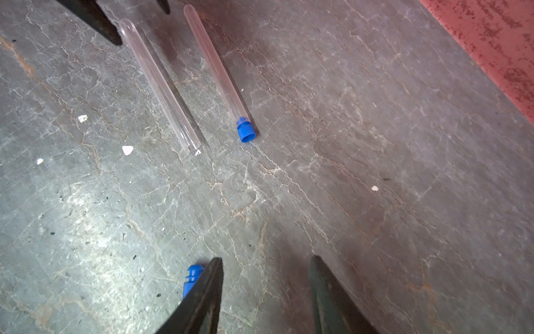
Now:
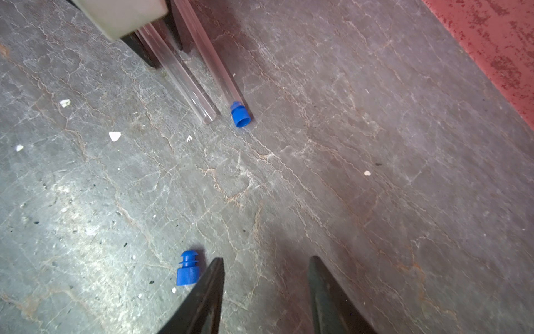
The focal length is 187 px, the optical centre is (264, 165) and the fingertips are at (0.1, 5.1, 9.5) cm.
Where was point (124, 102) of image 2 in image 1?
[137, 117]
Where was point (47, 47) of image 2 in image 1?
[68, 65]
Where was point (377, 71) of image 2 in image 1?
[385, 84]
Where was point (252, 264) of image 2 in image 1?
[258, 279]
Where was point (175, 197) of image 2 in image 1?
[183, 210]
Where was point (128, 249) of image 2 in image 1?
[137, 261]
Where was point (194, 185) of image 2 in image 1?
[202, 199]
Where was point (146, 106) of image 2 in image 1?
[157, 121]
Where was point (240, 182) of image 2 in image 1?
[247, 196]
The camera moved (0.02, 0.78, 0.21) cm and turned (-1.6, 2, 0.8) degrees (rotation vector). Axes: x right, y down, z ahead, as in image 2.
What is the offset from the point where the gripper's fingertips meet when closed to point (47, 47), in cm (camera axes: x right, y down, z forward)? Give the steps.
Match in image 1: (68, 65)
Lens distortion: small
Without the rotation = (68, 65) rotated by (1.6, -2, -0.8) degrees = (49, 57)
Parallax in y = 57 − 47 = 10 px
Pixels from centre = 57 − 165 = -108 px
Depth = (focal length × move down − pixels from centre × move ahead) / parallax = (187 × 0.78 − (-108) × 0.21) / 10 = (145.86 − (-22.68)) / 10 = 168.54 / 10 = 16.9 cm
Right of the camera ≈ -19.7 cm
Down from the camera ≈ -10.0 cm
Offset = (right, down, depth) − fingertips = (-19.7, -10.0, 16.9) − (0.1, 5.1, 9.5) = (-19.8, -15.1, 7.4) cm
Between the fingers? no
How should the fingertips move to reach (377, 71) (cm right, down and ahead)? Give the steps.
Match in image 1: (385, 84)
Lens distortion: small
Without the rotation = (385, 84) rotated by (1.6, -2, -0.8) degrees = (376, 78)
Parallax in y = 78 − 71 = 7 px, too small to triangulate
Estimated depth ≈ 24.2 cm
Right of the camera ≈ 14.8 cm
Down from the camera ≈ -11.3 cm
Offset = (right, down, depth) − fingertips = (14.8, -11.3, 24.2) − (0.1, 5.1, 9.5) = (14.7, -16.4, 14.7) cm
Between the fingers? no
